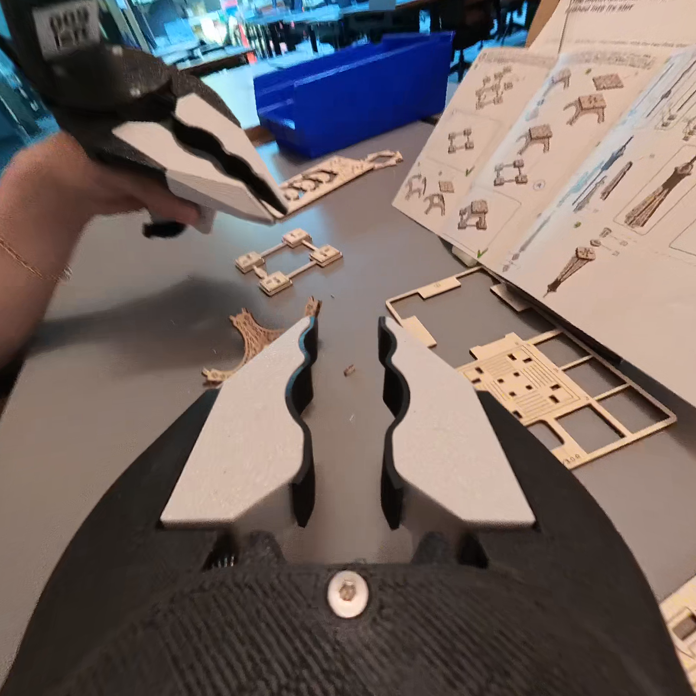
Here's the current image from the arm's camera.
**Question:** Let me know how far beyond the surface at (692, 273) the surface at (431, 145) sits along the viewing direction.
1) 0.196 m 2) 0.317 m
**Answer:** 1

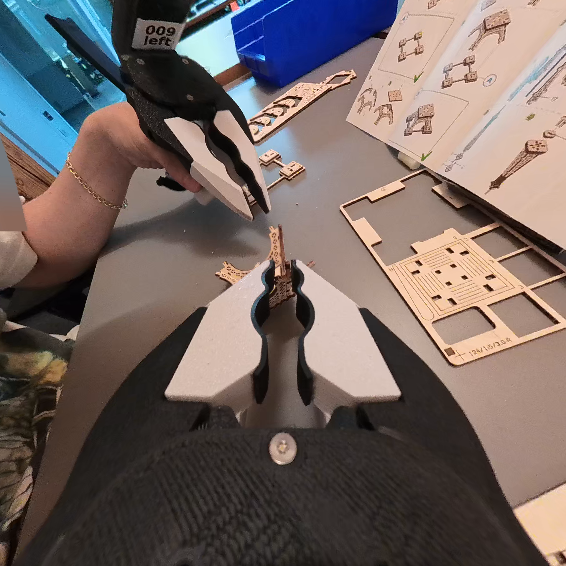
**Question:** Let me know how far beyond the surface at (469, 370) the surface at (43, 10) sits along the viewing direction.
1) 2.220 m 2) 3.506 m 3) 1.406 m
**Answer:** 2

